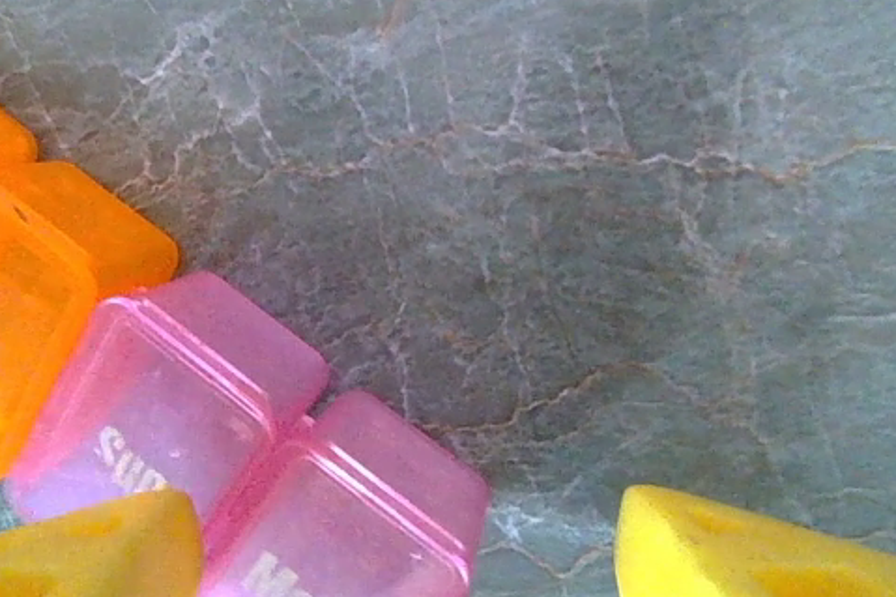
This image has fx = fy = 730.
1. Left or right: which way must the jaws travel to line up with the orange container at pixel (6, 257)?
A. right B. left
B.
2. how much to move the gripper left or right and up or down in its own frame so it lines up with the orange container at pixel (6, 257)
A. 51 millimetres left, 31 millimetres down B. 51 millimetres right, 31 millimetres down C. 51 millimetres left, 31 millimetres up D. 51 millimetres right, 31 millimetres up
C.
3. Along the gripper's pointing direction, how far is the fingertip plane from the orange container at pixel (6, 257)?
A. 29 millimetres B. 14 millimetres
B.
